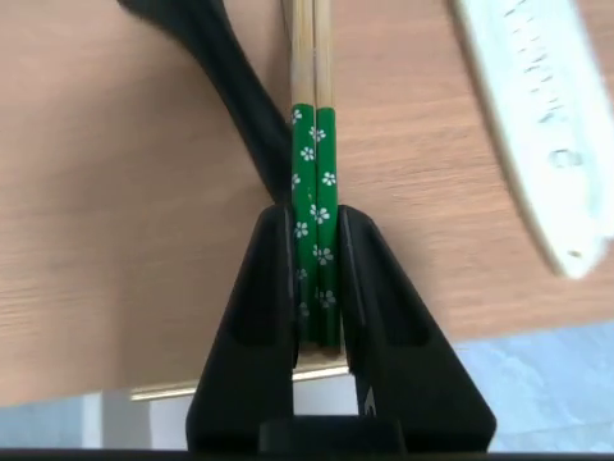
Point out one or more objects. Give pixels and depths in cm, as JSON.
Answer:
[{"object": "black utensil", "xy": [218, 78], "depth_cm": 15.6}, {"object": "worktop", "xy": [68, 243], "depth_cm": 14.7}]

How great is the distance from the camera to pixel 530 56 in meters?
0.160

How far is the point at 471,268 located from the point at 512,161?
0.039m

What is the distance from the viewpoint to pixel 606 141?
0.155m

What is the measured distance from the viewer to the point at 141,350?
0.137 meters

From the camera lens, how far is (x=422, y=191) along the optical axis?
15.2 cm

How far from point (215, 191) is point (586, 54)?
0.151 meters

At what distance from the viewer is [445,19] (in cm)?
17.4

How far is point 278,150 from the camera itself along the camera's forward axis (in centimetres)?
14.9

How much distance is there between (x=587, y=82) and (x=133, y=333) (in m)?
0.188

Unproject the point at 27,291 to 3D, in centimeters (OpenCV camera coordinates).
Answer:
(-9.9, 2.1, 14.2)

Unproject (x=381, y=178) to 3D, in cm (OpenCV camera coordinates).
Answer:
(2.7, -1.9, 15.4)

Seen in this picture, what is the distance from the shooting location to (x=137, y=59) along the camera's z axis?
0.170 m

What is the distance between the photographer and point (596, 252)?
0.143 meters

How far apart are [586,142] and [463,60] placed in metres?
0.053
